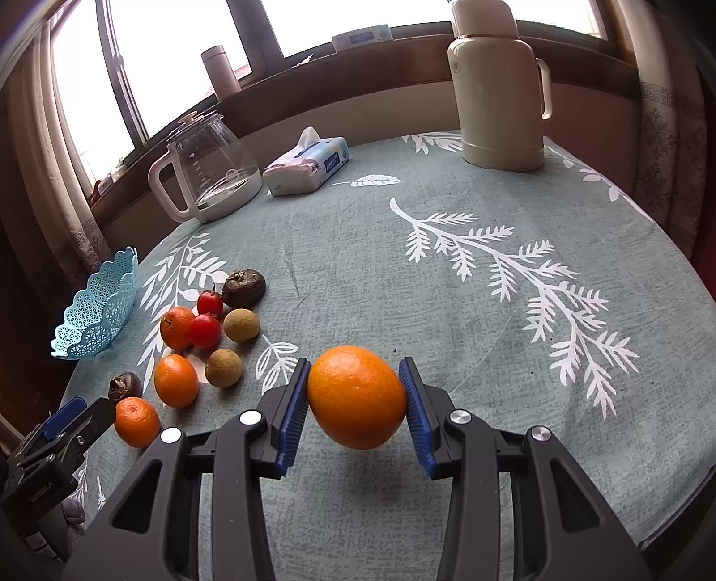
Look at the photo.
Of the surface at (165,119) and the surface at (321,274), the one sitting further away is the surface at (165,119).
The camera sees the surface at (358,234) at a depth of 258 mm.
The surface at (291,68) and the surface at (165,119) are 560 mm apart.
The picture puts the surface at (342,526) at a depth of 93 mm.
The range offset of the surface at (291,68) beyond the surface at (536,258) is 269 mm.
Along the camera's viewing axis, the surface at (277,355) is 183 mm out.
